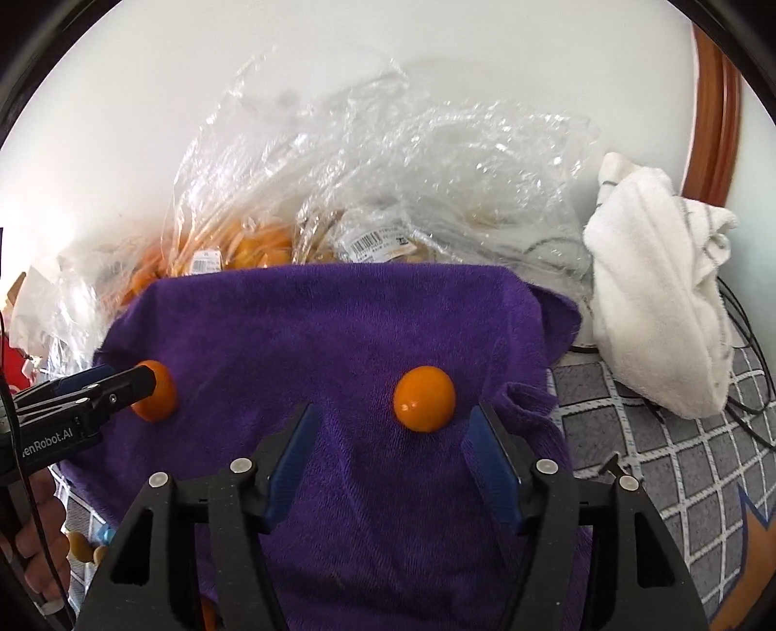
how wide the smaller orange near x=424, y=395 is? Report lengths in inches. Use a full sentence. The breadth of the smaller orange near x=424, y=395 is about 1.2in.
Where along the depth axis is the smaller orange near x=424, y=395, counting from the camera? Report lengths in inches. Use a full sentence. Seen from the camera, the smaller orange near x=424, y=395 lies at a depth of 5.5in.
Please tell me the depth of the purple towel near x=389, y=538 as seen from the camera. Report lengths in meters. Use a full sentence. In camera coordinates, the purple towel near x=389, y=538 has a depth of 0.114m.
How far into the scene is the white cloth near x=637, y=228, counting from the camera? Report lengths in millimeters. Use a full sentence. From the lens, the white cloth near x=637, y=228 is about 141mm away.
